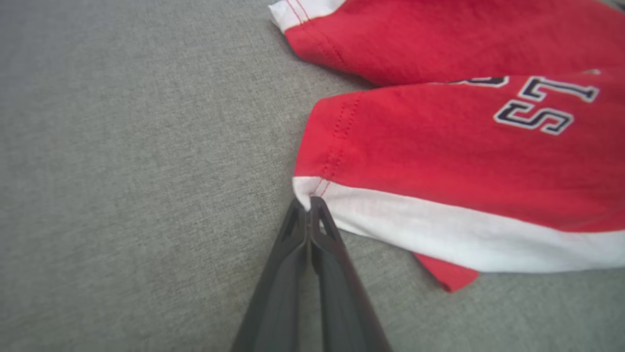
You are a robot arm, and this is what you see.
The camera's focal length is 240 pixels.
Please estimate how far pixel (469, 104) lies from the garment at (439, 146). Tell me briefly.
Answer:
The distance separating pixel (469, 104) and the garment at (439, 146) is roughly 20 mm.
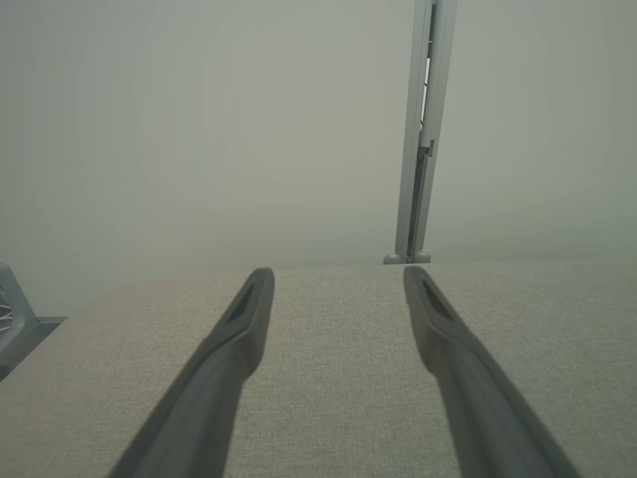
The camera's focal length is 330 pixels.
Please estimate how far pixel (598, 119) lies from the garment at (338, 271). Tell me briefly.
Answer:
The distance separating pixel (598, 119) and the garment at (338, 271) is roughly 651 mm.
